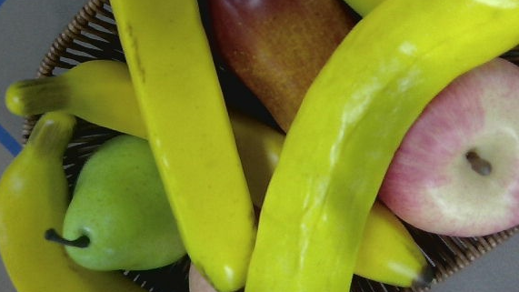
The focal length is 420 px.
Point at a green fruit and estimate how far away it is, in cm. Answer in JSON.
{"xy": [120, 226], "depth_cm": 18.7}
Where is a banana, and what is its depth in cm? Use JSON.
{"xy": [31, 198], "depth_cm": 20.7}
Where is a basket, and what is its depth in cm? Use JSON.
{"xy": [89, 37], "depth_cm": 22.1}
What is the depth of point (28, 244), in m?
0.21
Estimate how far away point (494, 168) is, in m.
0.16
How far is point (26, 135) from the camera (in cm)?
23.1
